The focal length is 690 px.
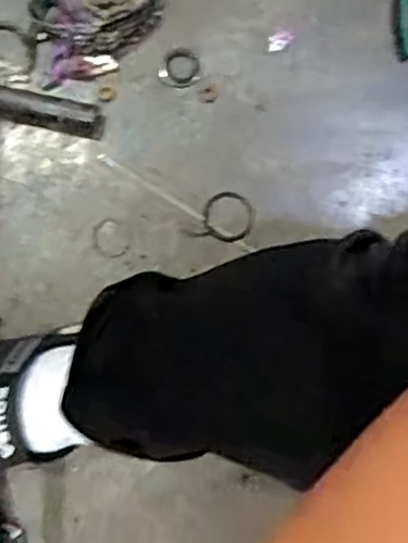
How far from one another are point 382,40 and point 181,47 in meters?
0.213

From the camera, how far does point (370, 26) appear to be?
719 millimetres

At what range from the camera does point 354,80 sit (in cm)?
72.4

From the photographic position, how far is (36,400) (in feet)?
1.946

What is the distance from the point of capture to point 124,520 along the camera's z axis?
707 mm

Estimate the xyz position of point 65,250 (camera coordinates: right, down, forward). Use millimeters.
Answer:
(-141, -22, 704)

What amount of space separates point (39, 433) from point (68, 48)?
1.235 feet

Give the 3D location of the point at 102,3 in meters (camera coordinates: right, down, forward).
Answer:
(-0.107, -0.285, 0.696)

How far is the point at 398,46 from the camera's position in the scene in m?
0.725

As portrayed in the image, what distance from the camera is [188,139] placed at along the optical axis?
0.712m

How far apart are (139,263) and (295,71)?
26.0cm

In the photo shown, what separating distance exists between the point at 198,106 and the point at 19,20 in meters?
0.214

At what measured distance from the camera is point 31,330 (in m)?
0.689

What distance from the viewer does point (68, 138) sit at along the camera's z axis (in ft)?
2.289

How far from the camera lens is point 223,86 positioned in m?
0.713

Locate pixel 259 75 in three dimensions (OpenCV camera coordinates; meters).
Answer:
(0.060, -0.207, 0.717)

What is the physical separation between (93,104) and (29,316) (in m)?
0.223

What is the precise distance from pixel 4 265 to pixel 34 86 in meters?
0.189
